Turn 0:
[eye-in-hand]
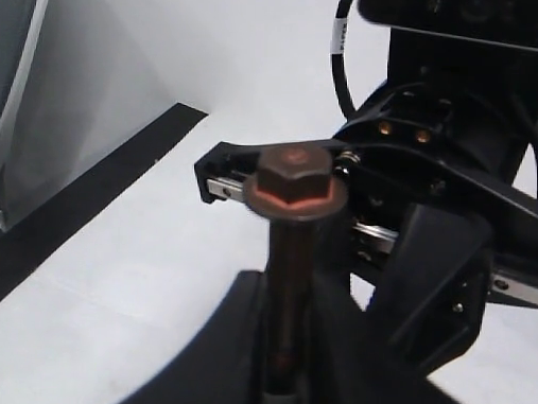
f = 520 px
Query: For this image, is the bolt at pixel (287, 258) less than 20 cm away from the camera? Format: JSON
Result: {"answer": true}
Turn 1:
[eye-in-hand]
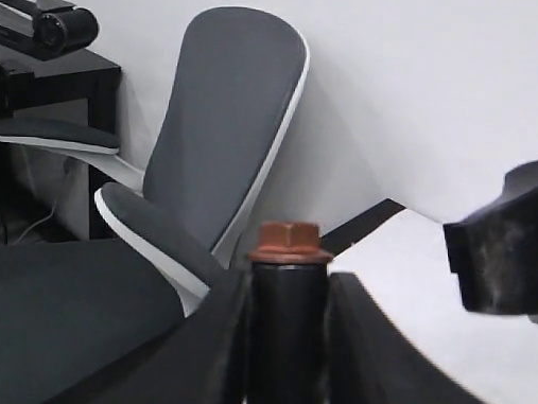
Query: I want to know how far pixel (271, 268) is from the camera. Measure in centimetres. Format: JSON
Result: {"answer_cm": 10.8}
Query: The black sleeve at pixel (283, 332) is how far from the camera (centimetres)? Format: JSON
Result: {"answer_cm": 10.6}
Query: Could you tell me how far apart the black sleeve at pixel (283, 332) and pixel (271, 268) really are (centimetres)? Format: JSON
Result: {"answer_cm": 1.3}
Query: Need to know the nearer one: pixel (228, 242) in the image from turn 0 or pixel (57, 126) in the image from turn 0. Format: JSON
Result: {"answer": "pixel (228, 242) in the image from turn 0"}
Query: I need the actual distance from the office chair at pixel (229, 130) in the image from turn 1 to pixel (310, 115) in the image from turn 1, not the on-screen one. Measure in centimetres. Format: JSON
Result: {"answer_cm": 18.1}
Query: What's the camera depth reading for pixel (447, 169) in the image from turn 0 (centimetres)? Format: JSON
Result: {"answer_cm": 14.4}
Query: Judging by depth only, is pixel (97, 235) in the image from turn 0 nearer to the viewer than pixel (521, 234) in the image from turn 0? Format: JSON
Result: {"answer": false}
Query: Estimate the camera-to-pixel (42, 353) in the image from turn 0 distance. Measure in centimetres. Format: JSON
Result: {"answer_cm": 42.7}
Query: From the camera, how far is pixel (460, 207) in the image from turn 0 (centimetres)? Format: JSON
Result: {"answer_cm": 14.1}
